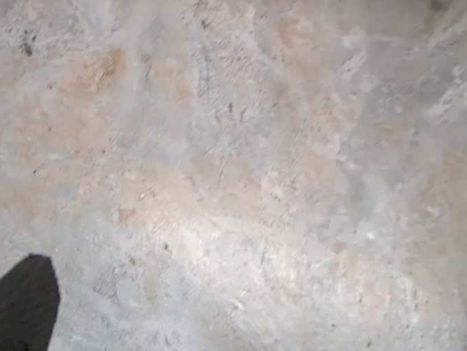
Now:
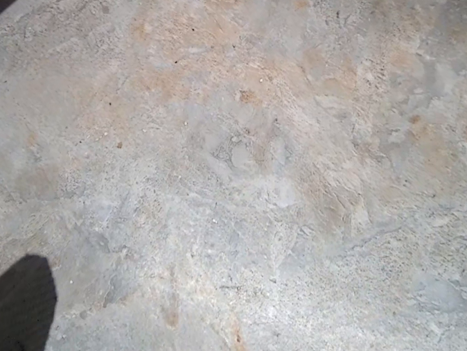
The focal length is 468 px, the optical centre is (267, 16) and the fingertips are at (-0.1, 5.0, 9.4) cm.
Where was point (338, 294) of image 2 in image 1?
out of view
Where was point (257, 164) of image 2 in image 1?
[148, 301]
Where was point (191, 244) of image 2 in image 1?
out of view
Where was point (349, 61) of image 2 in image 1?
[250, 171]
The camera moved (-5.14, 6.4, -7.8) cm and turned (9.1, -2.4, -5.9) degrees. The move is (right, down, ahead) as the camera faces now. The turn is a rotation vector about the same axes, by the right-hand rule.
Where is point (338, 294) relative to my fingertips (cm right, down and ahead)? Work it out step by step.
Match in image 1: out of view, so can't triangulate
Depth ≈ 24.2 cm
Right of the camera ≈ 3.7 cm
Down from the camera ≈ 13.4 cm
From the fingertips = (right, down, depth) − fingertips = (3.7, 13.4, 24.2) − (-0.1, 5.0, 9.4) = (3.8, 8.4, 14.8) cm
Between the fingers? no
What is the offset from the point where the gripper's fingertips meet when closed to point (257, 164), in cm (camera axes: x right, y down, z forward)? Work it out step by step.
Match in image 1: (148, 301)
Lens distortion: small
Without the rotation = (148, 301) rotated by (-9.1, 2.4, 5.9) degrees = (120, 395)
Parallax in y = 395 − 164 = 231 px
Pixels from centre = 395 − 16 = 379 px
Depth = (focal length × move down − pixels from centre × move ahead) ÷ parallax = (468 × 6.4 − 379 × (-7.8)) ÷ 231 = (2995.2 − (-2956.2)) ÷ 231 = 5951.4 ÷ 231 = 25.8 cm
Right of the camera ≈ -0.5 cm
Down from the camera ≈ 7.6 cm
From the fingertips = (right, down, depth) − fingertips = (-0.5, 7.6, 25.8) − (-0.1, 5.0, 9.4) = (-0.4, 2.6, 16.4) cm
Between the fingers? no
